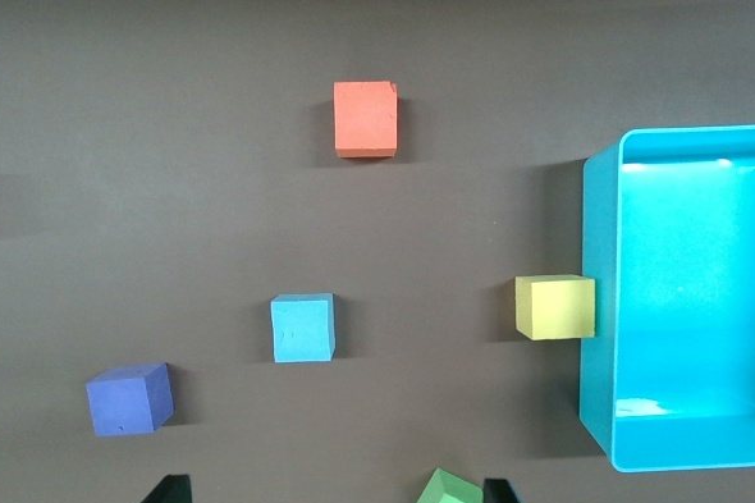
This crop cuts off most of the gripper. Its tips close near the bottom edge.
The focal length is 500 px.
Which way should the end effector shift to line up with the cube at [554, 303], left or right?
Hmm, right.
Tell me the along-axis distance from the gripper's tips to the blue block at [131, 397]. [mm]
340 millimeters along the approach axis.
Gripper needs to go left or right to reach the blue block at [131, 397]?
My answer: left.
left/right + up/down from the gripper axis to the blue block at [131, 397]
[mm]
Go 236 millimeters left and 71 millimeters down.
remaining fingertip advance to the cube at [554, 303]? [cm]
Roughly 33.2 centimeters ahead of the tips.
